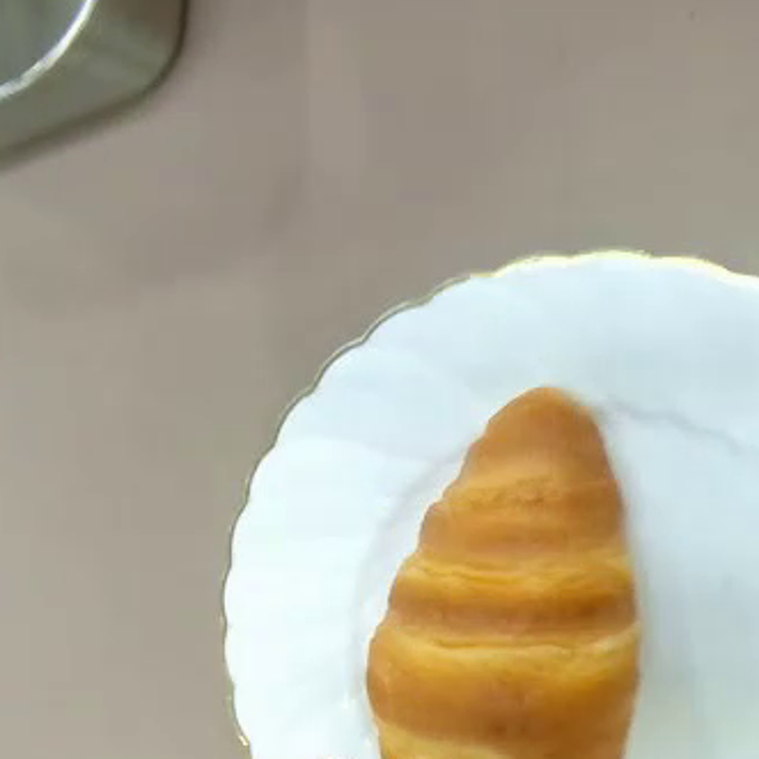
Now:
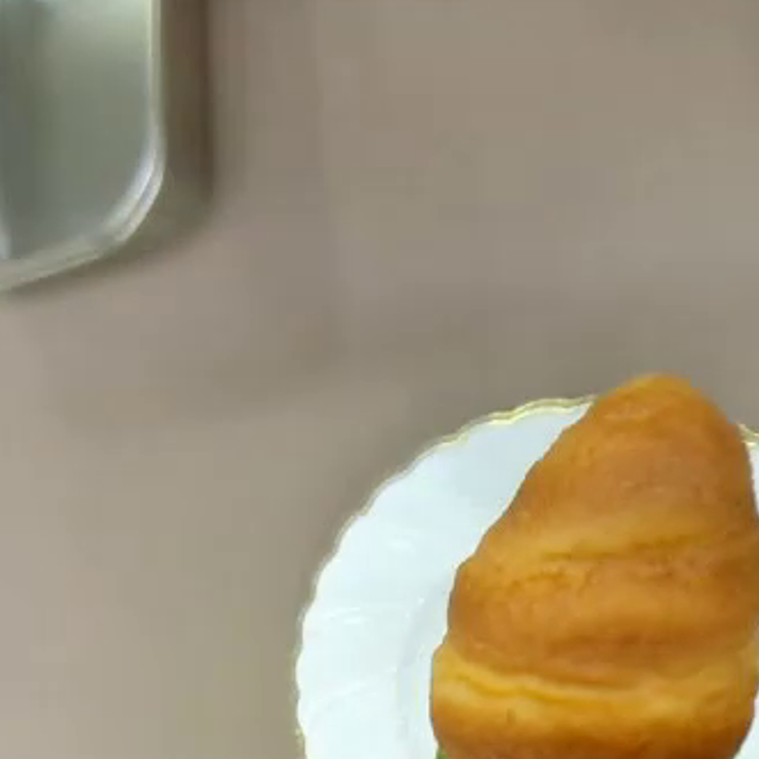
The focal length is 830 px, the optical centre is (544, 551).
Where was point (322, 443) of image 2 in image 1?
[275, 312]
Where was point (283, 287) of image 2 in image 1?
[245, 132]
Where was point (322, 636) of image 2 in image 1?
[256, 548]
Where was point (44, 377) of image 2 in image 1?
[1, 251]
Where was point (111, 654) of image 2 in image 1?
[46, 567]
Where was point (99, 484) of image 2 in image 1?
[44, 368]
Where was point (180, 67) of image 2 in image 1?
out of view
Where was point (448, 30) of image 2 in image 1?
out of view
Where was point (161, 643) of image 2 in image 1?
[95, 555]
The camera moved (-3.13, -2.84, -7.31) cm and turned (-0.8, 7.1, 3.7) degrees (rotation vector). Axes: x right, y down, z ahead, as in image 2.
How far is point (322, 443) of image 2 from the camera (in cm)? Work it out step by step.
In image 1: (275, 312)
Lens distortion: too large to triangulate
Depth ≈ 28.7 cm
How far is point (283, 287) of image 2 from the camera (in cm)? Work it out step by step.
In image 1: (245, 132)
Lens distortion: too large to triangulate
Depth ≈ 27.4 cm
